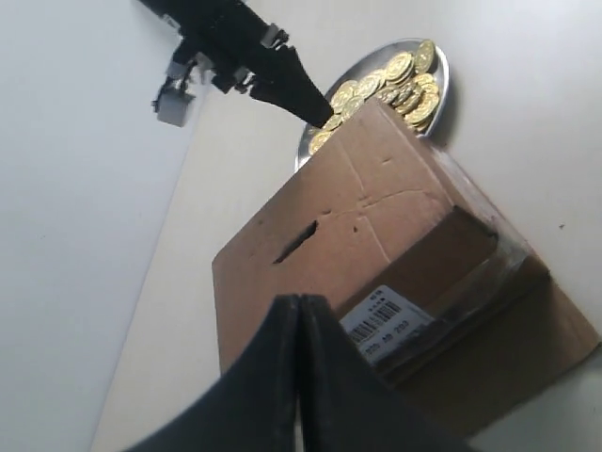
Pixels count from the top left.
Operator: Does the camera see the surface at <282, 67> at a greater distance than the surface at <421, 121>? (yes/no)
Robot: No
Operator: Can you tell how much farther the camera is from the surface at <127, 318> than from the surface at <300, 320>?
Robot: 63.2 cm
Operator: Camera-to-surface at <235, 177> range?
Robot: 68.1 cm
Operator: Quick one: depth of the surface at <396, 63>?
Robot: 50.2 cm
